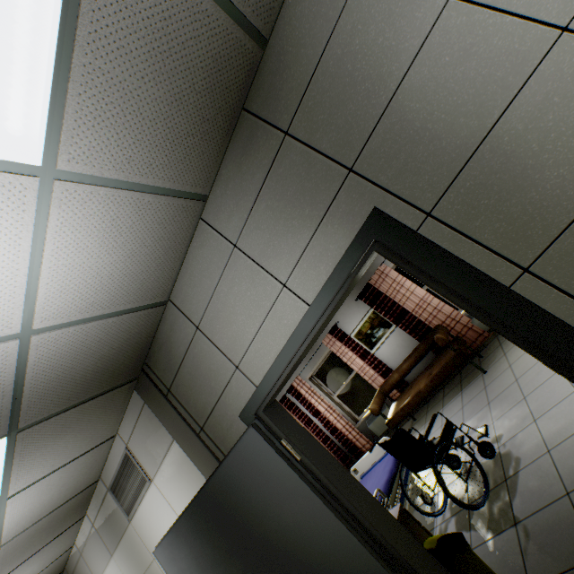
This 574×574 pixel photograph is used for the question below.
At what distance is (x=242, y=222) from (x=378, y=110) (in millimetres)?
1059

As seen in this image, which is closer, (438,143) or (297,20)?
(438,143)

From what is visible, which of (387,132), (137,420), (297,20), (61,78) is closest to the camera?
(61,78)

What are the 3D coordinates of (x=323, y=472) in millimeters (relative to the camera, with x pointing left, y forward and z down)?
(-256, 2025, 1307)

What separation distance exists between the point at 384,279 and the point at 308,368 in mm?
3198

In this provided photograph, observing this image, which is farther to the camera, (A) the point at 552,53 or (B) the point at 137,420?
(B) the point at 137,420

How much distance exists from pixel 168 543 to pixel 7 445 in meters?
1.44

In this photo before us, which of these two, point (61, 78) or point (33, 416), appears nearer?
point (61, 78)

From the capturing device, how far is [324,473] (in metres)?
2.02

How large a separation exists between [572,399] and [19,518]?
5.56 metres

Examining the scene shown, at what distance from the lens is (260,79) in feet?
5.90

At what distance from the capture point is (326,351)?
24.4 feet

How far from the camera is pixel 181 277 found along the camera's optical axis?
243 cm

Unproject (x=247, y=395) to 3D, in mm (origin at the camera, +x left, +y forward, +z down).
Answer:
(306, 2252, 855)

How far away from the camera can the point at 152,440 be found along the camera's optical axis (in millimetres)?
3016

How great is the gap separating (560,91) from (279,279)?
5.19 feet

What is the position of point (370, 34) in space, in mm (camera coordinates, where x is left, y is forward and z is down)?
(-427, 1462, -1286)

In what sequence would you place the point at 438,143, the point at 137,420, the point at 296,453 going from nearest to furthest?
the point at 438,143 < the point at 296,453 < the point at 137,420

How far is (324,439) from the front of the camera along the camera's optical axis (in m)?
7.71

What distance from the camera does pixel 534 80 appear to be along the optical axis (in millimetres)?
1192

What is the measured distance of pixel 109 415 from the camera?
297 centimetres

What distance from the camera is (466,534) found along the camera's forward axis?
2.73 metres

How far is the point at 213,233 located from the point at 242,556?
2.38m
